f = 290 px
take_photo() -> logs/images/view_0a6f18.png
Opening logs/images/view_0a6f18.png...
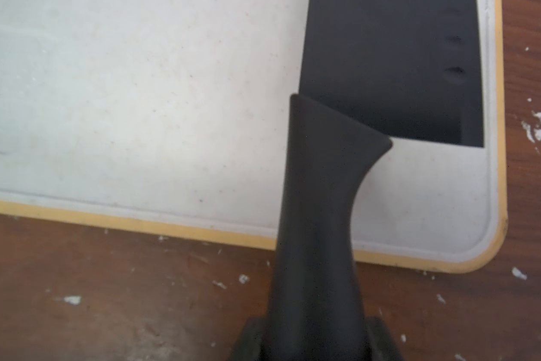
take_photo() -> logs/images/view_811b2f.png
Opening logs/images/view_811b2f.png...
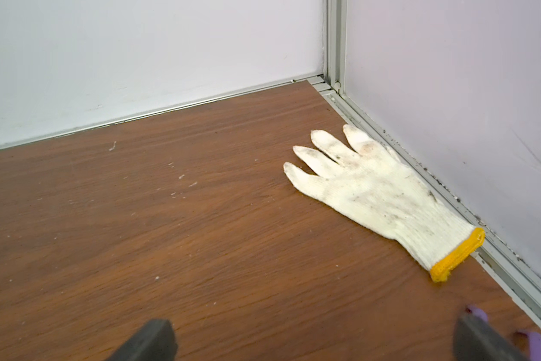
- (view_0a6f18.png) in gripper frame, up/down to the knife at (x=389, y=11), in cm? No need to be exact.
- up 8cm
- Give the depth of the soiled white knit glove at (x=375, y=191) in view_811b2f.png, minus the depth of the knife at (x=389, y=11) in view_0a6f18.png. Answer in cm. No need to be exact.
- 17cm
